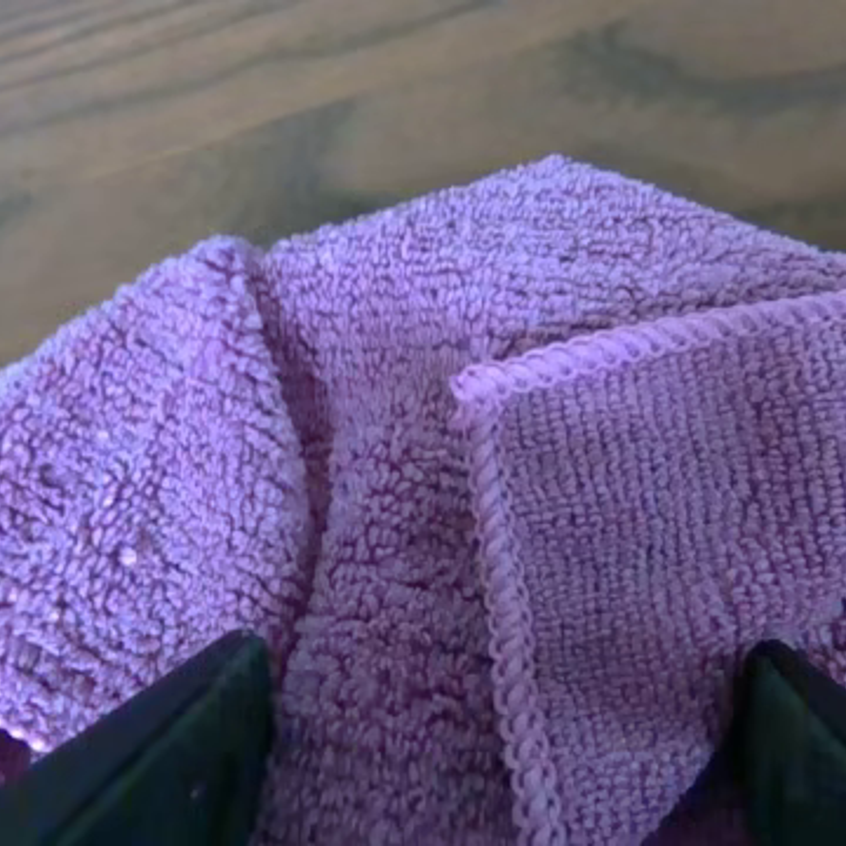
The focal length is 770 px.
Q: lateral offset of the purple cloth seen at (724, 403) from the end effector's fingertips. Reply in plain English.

I need to move sideways to line up with the purple cloth seen at (724, 403), and the move is 2.6 cm right.

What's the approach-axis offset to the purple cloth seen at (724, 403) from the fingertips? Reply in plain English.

Moving straight along its axis, the tool tip reaches the level of the purple cloth seen at (724, 403) after 0.9 cm.

